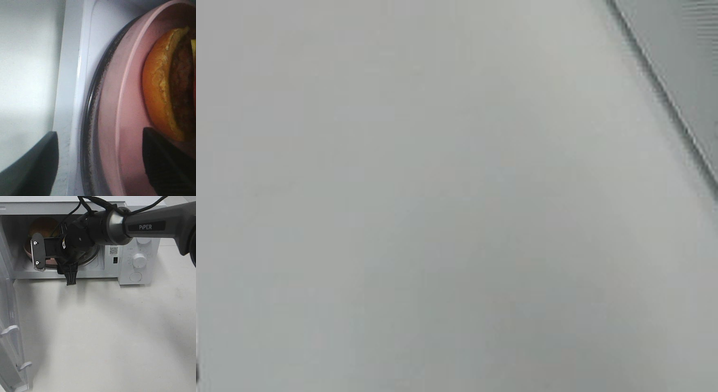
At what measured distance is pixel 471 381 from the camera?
392 mm

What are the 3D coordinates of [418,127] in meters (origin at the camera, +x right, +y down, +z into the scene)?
(-0.019, -0.034, 0.466)

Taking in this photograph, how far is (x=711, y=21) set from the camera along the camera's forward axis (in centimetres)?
40.0

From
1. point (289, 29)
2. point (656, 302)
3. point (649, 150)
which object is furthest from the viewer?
point (289, 29)

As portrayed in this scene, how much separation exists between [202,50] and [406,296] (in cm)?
18.0

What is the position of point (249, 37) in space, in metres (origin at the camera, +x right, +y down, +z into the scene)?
(-0.108, -0.084, 0.502)

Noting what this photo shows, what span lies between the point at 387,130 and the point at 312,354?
0.117 metres

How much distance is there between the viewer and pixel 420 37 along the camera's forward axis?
502 millimetres

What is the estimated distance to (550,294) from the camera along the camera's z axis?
0.413m

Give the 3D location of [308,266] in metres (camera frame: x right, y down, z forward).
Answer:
(-0.063, 0.029, 0.424)

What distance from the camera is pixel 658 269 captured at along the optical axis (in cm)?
41.8

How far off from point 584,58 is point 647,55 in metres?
0.034

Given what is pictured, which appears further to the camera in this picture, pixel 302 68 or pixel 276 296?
pixel 302 68

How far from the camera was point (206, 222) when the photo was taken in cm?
43.8

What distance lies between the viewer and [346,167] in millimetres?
453

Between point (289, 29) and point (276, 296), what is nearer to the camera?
point (276, 296)

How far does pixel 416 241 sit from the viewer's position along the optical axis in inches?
16.90

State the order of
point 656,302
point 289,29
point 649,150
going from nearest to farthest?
point 656,302 < point 649,150 < point 289,29

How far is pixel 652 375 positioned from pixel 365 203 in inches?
5.89

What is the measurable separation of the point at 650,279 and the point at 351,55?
0.195 m

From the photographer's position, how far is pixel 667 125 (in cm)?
46.5

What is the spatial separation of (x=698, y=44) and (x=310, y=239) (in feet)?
0.645

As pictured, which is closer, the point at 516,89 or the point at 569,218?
the point at 569,218
